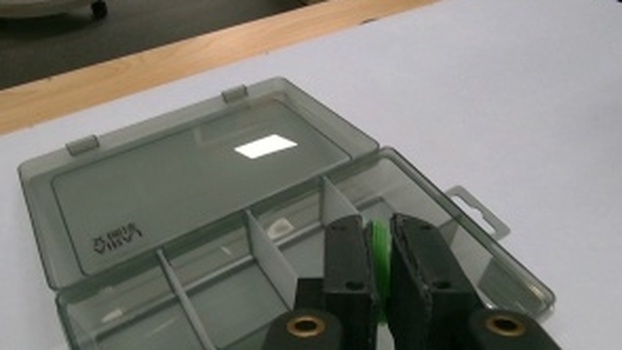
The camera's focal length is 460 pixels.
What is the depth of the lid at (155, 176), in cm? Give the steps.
Physical span: about 20.4 cm
Edge pixels: (35, 229), (321, 105)
Span in the image = sqrt((321 - 35)^2 + (229 - 105)^2) = 312 px
Distance = focal length * physical span / span in the image = 460 * 20.4 / 312 = 30.1 cm
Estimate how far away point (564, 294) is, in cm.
26.4
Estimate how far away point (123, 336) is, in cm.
23.7
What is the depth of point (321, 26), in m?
0.49
